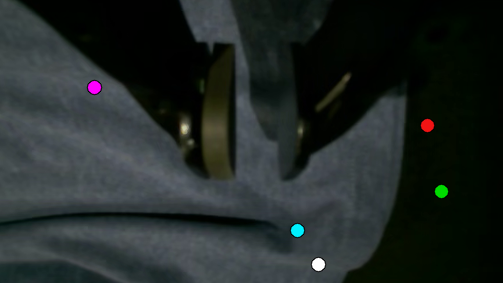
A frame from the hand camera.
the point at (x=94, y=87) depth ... 16.7 cm
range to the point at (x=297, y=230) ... 19.7 cm
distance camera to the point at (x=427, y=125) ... 16.7 cm
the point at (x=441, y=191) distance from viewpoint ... 18.4 cm
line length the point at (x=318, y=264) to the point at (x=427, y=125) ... 10.9 cm
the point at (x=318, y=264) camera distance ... 20.7 cm
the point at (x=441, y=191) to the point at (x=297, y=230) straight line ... 8.7 cm
